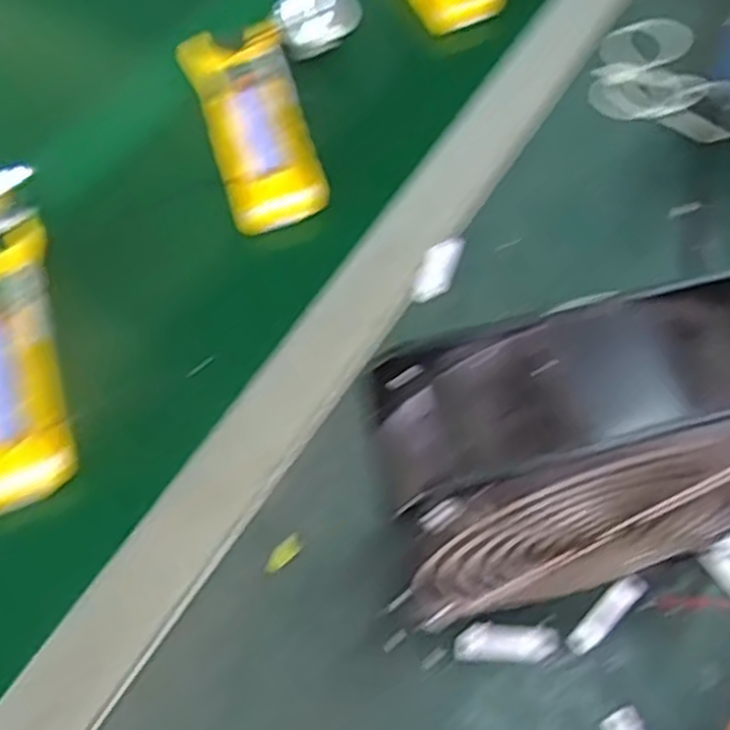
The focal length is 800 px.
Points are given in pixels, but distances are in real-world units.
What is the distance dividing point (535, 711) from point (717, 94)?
385 millimetres

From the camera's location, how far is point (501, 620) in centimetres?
34.8

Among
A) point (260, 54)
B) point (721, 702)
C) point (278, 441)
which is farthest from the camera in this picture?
point (260, 54)

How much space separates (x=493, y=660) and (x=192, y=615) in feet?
0.429

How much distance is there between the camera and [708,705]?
32.6cm

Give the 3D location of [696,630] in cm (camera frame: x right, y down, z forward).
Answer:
(14.3, 11.4, 34.3)

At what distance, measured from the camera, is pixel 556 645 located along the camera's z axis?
342 millimetres

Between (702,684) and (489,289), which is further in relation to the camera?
(489,289)

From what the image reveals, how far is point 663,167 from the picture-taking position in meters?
0.474

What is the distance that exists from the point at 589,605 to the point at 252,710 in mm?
149

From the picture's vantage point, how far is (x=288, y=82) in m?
0.509

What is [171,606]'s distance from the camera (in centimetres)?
36.5

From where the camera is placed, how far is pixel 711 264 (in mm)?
440

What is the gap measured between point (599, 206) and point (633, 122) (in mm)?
69

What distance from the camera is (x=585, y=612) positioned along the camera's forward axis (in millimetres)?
350

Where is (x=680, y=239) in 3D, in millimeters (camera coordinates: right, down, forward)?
(182, -73, 453)

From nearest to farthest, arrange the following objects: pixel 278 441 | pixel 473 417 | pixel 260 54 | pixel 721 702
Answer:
1. pixel 473 417
2. pixel 721 702
3. pixel 278 441
4. pixel 260 54

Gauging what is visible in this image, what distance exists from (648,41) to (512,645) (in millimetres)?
407

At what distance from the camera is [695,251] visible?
1.466 ft

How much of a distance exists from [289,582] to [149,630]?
63mm

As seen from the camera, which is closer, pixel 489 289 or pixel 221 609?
pixel 221 609

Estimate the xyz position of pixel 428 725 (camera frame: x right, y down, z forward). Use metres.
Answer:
(0.026, 0.148, 0.336)
